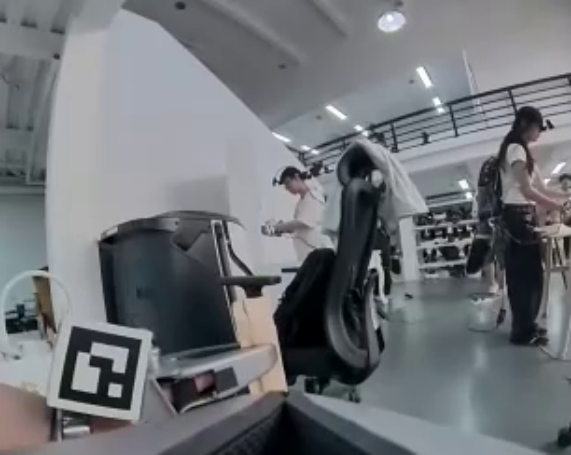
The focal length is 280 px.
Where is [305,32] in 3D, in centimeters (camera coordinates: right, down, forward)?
(44.1, -445.3, 580.2)

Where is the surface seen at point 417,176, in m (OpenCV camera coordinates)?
(2.802, -1.132, 5.691)

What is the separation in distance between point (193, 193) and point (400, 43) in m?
5.75

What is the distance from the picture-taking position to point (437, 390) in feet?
4.03

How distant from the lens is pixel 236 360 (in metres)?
0.22

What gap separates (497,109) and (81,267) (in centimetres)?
635.6

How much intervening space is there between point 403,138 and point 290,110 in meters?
3.11

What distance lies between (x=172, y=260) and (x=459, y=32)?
6.71 meters

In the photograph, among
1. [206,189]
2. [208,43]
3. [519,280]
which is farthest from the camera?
[208,43]

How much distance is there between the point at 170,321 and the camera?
111.9 cm

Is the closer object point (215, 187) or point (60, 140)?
point (60, 140)

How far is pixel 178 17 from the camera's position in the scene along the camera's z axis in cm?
485.4

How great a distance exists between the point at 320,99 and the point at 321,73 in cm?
65.1

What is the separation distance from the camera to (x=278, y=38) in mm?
5826

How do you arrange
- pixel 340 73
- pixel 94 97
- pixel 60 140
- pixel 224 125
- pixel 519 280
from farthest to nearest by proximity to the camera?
1. pixel 340 73
2. pixel 224 125
3. pixel 519 280
4. pixel 94 97
5. pixel 60 140

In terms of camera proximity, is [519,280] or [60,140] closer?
[60,140]

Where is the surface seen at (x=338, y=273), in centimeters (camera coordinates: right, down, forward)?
(17.2, 14.6, 88.7)

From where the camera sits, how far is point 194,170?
2815mm

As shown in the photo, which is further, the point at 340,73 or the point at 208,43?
the point at 340,73

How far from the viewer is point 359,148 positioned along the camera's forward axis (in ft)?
3.13

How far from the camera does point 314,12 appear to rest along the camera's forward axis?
17.368 ft

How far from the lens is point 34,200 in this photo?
3.32m

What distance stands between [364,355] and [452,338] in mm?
1664
